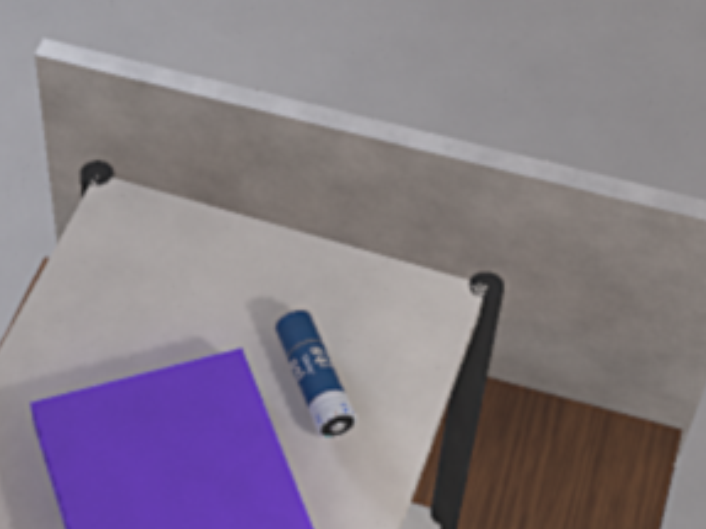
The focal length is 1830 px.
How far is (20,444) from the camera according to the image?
3.085 feet

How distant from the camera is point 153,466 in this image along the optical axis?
0.912m

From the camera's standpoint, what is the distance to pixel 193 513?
0.897m

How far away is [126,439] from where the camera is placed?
92.1 cm

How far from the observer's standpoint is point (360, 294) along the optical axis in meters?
1.013

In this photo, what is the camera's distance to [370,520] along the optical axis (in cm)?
92.5

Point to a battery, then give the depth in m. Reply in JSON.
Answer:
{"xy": [316, 375], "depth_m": 0.953}

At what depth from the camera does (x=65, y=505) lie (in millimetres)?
895

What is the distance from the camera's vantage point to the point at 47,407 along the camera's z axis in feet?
3.052

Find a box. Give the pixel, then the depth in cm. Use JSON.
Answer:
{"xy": [173, 490], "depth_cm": 90.4}
